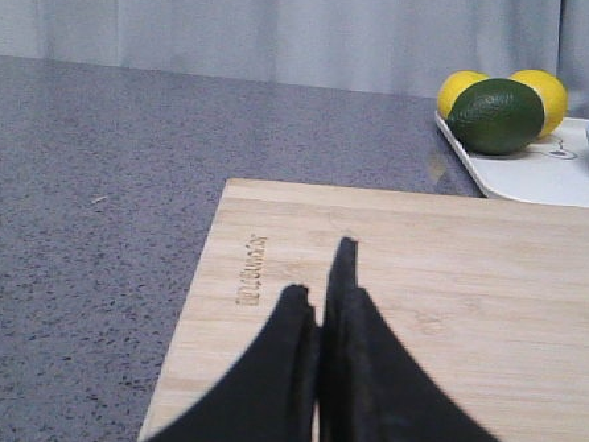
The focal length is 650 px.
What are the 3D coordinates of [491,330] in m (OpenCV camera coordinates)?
(0.084, 0.047, 0.276)

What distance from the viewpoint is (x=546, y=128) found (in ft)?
1.958

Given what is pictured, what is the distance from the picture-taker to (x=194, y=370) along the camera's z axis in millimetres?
238

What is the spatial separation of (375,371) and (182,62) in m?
0.730

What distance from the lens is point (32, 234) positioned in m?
0.362

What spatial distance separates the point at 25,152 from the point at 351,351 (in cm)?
44.6

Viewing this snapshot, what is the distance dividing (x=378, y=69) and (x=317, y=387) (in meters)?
0.700

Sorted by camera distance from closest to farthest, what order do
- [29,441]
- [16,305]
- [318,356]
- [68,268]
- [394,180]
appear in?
[318,356] → [29,441] → [16,305] → [68,268] → [394,180]

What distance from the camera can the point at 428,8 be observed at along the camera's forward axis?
734mm

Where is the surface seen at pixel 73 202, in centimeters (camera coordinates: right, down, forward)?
(-13.4, -1.2, 40.5)

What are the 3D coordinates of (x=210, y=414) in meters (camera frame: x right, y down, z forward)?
(-0.009, 0.021, 0.073)

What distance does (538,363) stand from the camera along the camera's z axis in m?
0.256

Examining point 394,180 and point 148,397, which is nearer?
point 148,397

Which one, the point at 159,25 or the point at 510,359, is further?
the point at 159,25

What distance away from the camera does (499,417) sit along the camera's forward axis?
226mm

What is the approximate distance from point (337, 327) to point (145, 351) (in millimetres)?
182

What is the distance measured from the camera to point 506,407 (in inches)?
9.12

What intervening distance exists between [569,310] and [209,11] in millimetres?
575

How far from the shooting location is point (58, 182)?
435 mm

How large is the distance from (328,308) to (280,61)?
2.205 feet

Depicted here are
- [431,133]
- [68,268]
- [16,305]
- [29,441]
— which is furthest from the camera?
[431,133]

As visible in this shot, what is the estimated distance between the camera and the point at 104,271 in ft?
1.087

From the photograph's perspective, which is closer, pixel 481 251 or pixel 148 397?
pixel 148 397
